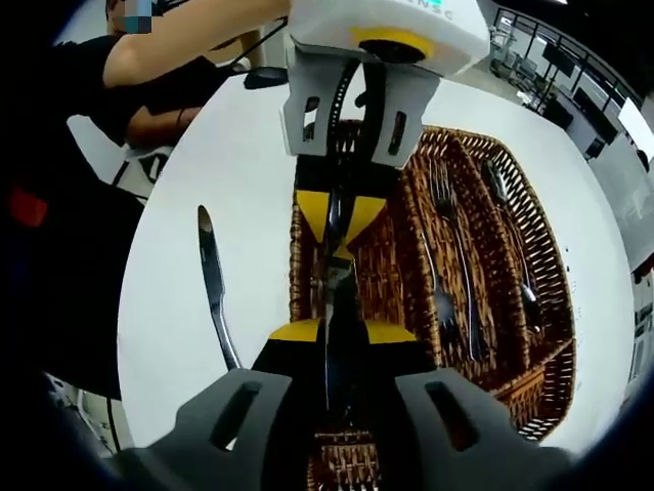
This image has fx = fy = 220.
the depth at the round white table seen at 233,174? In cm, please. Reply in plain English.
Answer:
Relative to the camera, the round white table seen at 233,174 sits at a depth of 23.0 cm.
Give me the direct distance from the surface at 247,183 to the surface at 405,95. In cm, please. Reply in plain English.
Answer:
From the surface at 247,183 to the surface at 405,95 it is 18.7 cm.
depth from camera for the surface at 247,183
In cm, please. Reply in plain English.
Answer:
Relative to the camera, the surface at 247,183 sits at a depth of 22.3 cm.
